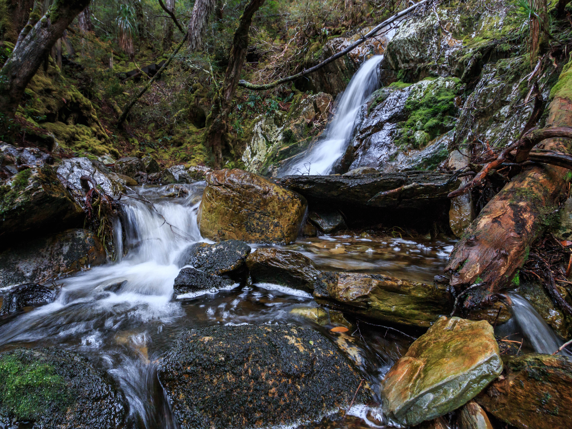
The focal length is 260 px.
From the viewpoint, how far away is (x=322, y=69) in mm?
10496

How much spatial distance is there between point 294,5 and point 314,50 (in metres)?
3.44

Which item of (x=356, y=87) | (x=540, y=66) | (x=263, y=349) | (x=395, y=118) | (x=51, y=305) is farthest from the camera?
(x=356, y=87)

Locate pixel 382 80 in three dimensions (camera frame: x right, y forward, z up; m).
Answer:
(3.15, 8.45, 4.38)

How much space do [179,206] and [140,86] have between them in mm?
11236

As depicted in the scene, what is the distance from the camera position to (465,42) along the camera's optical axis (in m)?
6.83

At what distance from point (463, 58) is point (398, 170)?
339 centimetres

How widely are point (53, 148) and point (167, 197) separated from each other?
3.43 m

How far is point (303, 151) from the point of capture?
942cm

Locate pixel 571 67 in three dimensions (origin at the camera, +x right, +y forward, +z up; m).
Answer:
(4.02, 3.64, 2.07)

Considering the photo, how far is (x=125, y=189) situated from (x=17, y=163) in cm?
177

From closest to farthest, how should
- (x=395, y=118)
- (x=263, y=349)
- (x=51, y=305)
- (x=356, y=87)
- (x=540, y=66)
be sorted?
(x=263, y=349) → (x=51, y=305) → (x=540, y=66) → (x=395, y=118) → (x=356, y=87)

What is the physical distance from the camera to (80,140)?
8622 mm

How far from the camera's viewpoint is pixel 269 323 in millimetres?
2755

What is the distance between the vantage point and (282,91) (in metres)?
12.0

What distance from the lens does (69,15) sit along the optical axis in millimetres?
5778

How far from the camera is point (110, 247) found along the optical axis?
14.6ft

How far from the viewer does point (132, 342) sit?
2.47 metres

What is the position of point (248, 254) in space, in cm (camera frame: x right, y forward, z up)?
(-52, 362, -56)

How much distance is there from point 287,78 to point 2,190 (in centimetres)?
674

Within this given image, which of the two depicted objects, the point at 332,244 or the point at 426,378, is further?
the point at 332,244

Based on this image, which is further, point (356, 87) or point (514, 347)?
point (356, 87)

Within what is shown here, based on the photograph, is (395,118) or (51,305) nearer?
(51,305)
